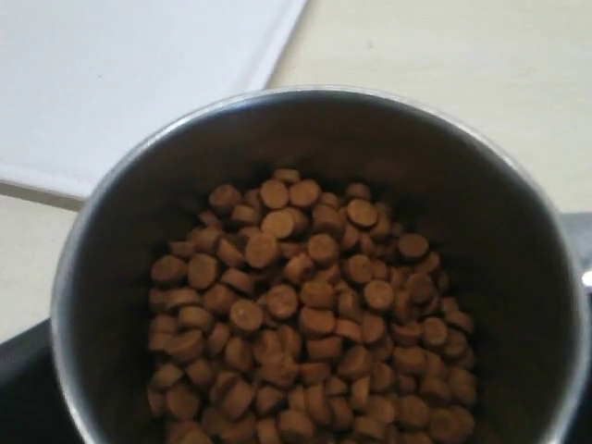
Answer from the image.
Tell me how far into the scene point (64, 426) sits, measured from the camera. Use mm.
83

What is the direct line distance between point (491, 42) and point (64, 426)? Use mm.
251

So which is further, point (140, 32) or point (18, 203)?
point (140, 32)

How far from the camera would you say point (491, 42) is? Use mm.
243

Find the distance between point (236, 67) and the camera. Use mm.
233

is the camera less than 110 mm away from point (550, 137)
no

